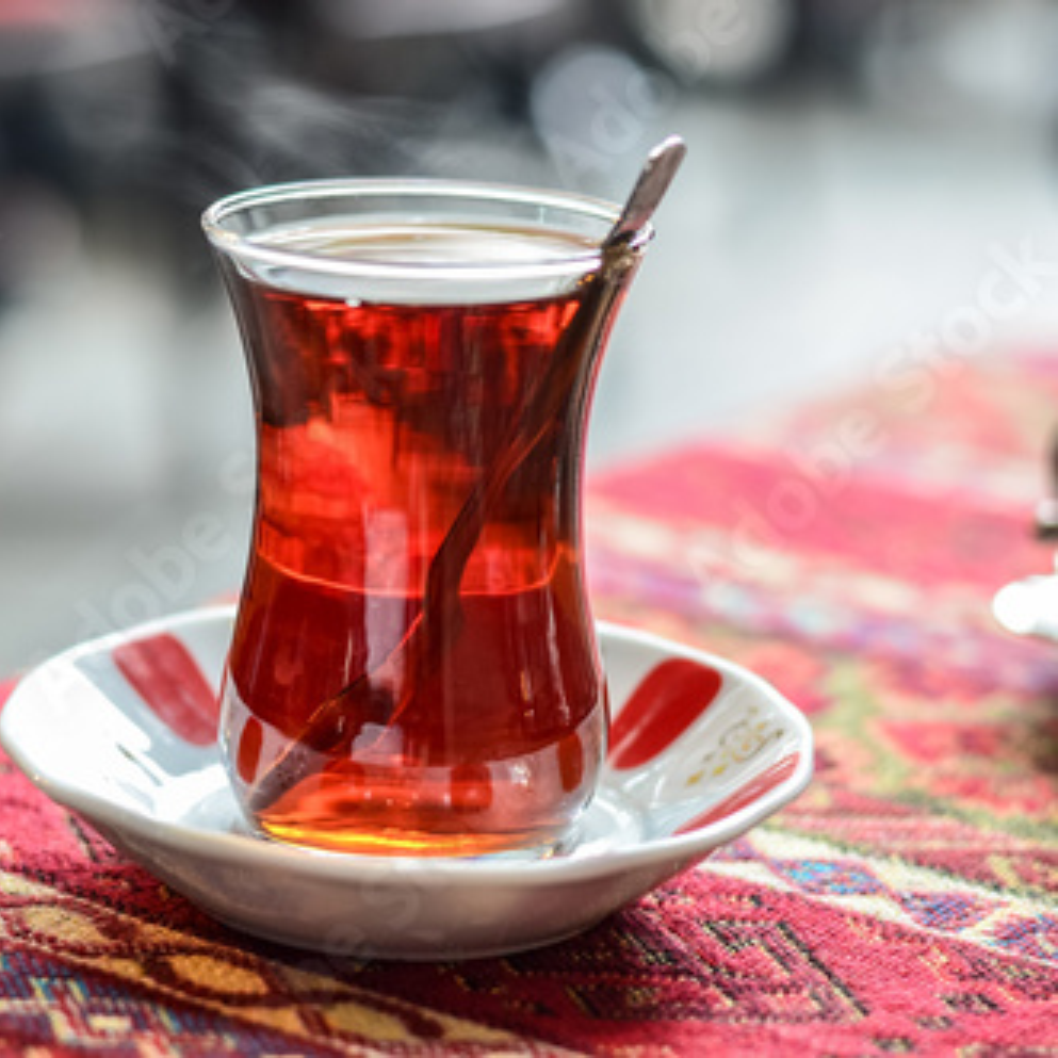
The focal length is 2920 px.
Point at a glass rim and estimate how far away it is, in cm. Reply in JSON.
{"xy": [407, 190], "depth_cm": 42.2}
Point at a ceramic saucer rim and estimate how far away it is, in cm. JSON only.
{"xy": [401, 867], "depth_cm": 36.2}
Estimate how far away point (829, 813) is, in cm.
45.6
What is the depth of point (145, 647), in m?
0.45
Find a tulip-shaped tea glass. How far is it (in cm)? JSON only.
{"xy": [417, 513], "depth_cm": 39.1}
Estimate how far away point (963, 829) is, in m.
0.45
